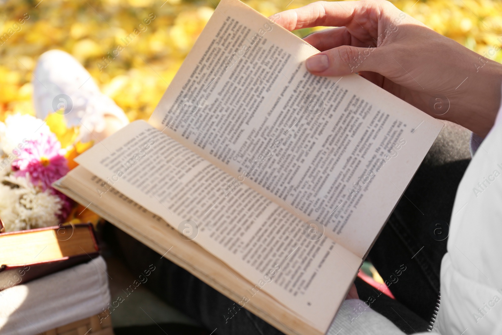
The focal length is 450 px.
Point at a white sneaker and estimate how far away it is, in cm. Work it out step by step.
Pixel: (74, 96)
Edges: (36, 62), (117, 129)
Span in the image = √((117 − 36)² + (129 − 62)²) = 105 px
Actual span ≈ 11.8 cm
Depth = focal length × actual span / span in the image = 450 × 11.8 / 105 = 50.6 cm
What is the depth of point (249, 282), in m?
0.33
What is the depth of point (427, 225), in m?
0.42
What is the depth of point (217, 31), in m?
0.40
